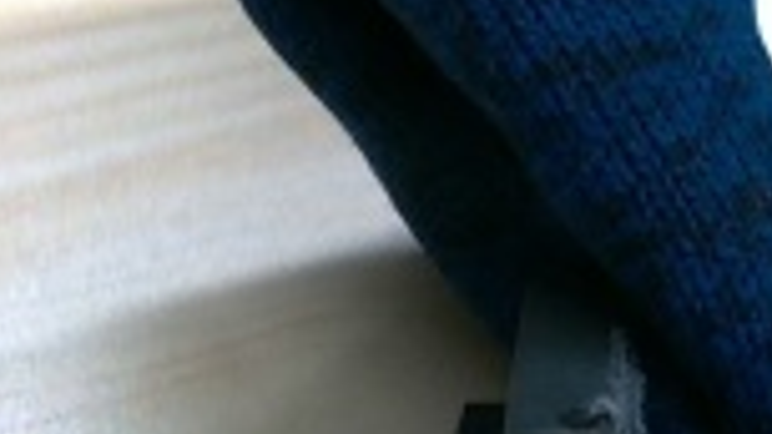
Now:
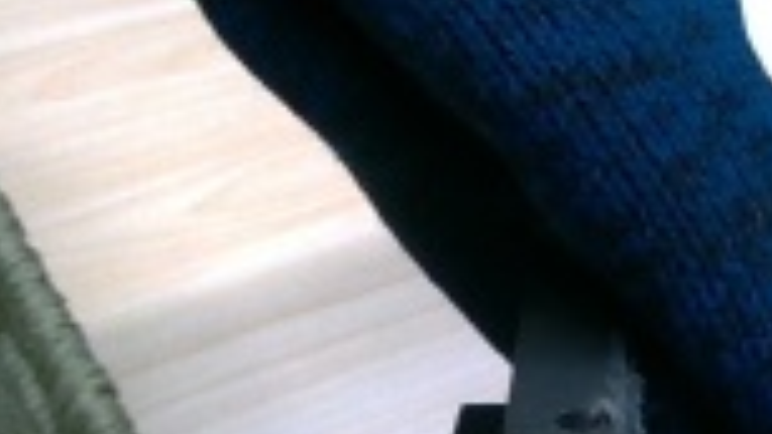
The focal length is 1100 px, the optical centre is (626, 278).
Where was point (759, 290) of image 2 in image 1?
moved
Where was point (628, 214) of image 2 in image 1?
moved
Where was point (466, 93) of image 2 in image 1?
on the gripper
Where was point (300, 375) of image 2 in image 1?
out of view
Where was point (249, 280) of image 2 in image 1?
out of view
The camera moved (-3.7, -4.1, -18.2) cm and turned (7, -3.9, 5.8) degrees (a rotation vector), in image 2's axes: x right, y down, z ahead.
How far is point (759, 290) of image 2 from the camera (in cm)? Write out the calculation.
In image 1: it moved, so can't triangulate
Estimated depth ≈ 8.3 cm
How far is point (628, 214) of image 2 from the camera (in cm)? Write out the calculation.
In image 1: it moved, so can't triangulate
Estimated depth ≈ 8.2 cm
